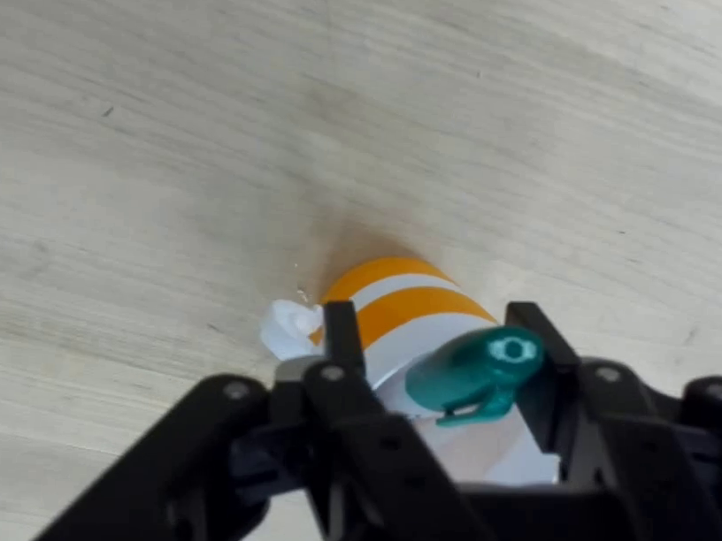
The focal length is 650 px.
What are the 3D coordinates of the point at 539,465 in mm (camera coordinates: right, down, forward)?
(57, 63, 214)

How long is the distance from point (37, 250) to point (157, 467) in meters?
0.163

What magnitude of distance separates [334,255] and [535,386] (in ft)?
0.394

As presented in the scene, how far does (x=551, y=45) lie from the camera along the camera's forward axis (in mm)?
244

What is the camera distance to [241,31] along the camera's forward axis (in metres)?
0.219

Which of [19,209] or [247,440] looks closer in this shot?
[247,440]

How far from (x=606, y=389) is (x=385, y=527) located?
62 millimetres

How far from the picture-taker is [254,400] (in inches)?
4.50

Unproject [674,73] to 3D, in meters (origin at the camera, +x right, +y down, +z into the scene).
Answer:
(0.120, -0.076, 0.259)

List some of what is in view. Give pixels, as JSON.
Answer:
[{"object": "green marker", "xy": [467, 377]}]

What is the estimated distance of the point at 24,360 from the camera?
0.791ft

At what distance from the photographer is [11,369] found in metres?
0.241

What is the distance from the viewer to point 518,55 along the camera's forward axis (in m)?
0.243

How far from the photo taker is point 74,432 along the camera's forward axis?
0.256 meters

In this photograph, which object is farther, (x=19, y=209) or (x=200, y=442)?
(x=19, y=209)

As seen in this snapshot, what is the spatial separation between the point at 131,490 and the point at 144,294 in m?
0.162

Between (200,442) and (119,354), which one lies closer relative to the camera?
(200,442)

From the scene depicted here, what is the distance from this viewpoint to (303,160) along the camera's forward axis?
239 millimetres
